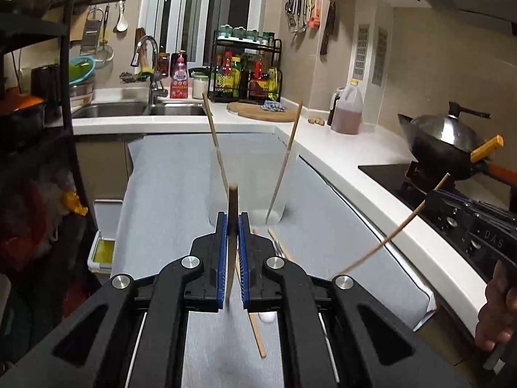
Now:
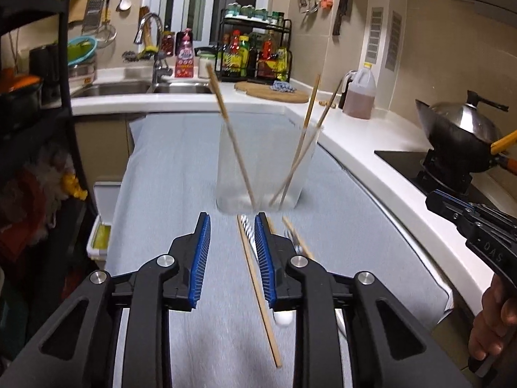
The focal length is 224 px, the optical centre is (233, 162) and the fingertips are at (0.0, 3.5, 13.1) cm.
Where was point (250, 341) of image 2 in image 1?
[237, 340]
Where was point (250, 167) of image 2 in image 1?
[239, 184]
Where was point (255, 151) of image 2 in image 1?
[245, 169]
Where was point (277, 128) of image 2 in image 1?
[266, 147]
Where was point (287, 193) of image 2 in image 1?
[272, 208]
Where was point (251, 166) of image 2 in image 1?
[240, 183]
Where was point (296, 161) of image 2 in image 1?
[281, 178]
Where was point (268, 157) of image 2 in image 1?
[254, 176]
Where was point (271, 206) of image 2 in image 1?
[258, 220]
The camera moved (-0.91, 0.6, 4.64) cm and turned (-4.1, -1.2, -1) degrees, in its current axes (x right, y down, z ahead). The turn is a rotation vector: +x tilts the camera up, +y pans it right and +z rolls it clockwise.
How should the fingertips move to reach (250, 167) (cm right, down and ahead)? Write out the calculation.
Same point in image 1: (239, 184)
Lens distortion: small
Corrected for the turn = (239, 184) rotated by (4.1, 1.2, 1) degrees = (243, 168)
Parallax in x = 243 - 250 = -7 px, too small to triangulate
Estimated depth ≈ 33.0 cm
Right of the camera = (x - centre x) · depth / focal length = (250 - 233) · 33.0 / 224 = 2.5 cm
Down from the camera = (y - centre y) · depth / focal length = (167 - 162) · 33.0 / 224 = 0.7 cm
Offset = (right, down, depth) - fingertips = (2.5, 0.7, 33.0) - (0.0, 3.5, 13.1) = (2.5, -2.8, 19.9) cm
Between the fingers? no
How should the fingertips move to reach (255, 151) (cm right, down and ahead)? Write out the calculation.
Same point in image 1: (245, 169)
Lens distortion: small
Corrected for the turn = (245, 169) rotated by (4.1, 1.2, 1) degrees = (250, 153)
Parallax in x = 250 - 255 = -5 px, too small to triangulate
Estimated depth ≈ 31.5 cm
Right of the camera = (x - centre x) · depth / focal length = (255 - 233) · 31.5 / 224 = 3.1 cm
Down from the camera = (y - centre y) · depth / focal length = (151 - 162) · 31.5 / 224 = -1.5 cm
Offset = (right, down, depth) - fingertips = (3.1, -1.5, 31.5) - (0.0, 3.5, 13.1) = (3.1, -5.0, 18.4) cm
Between the fingers? no
